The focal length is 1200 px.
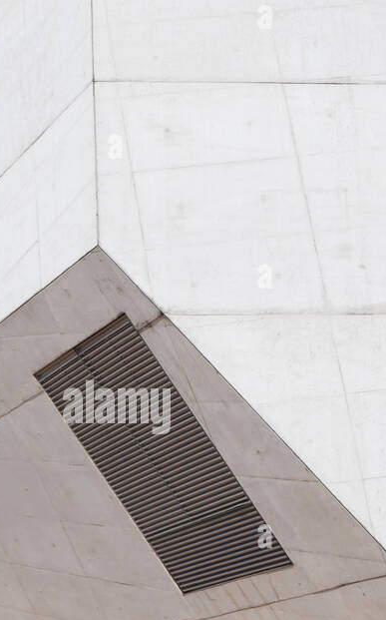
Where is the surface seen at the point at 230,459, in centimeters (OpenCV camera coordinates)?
(38, 148, 1182)

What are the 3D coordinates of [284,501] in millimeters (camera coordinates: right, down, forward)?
(893, 1850, 11551)

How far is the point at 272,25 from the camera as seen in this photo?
42.2ft

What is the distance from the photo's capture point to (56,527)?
14582mm

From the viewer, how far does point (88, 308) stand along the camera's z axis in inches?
486

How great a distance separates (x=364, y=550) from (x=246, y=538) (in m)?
1.65

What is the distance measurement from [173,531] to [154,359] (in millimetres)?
2218

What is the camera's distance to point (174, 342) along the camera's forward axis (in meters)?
11.7

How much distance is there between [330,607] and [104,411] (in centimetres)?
320

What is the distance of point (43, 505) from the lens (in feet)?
47.8

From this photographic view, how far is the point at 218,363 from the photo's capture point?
11.4 meters

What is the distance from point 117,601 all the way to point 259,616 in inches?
89.3

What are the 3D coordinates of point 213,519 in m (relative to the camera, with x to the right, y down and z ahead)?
(0.23, 2.22, 12.60)

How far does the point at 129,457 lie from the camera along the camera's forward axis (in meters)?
13.0

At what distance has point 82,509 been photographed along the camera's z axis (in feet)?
46.1

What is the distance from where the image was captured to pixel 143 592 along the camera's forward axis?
46.1ft

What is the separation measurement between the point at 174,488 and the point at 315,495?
2.09 metres
